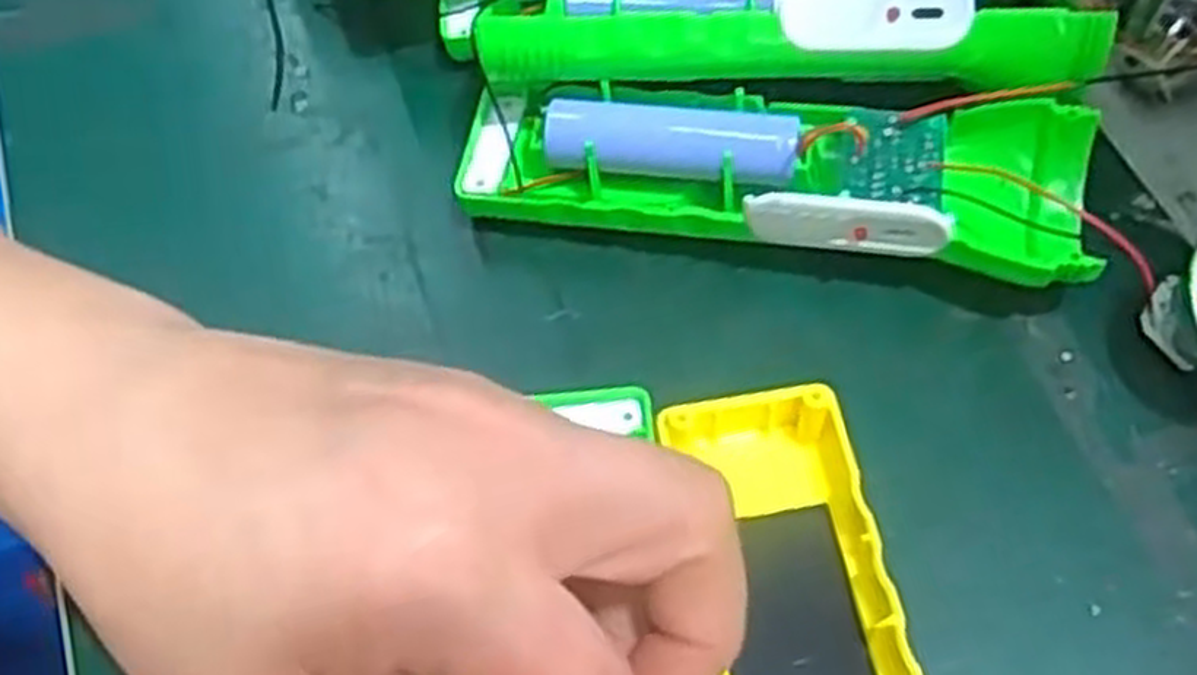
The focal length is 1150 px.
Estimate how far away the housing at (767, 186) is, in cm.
30.7
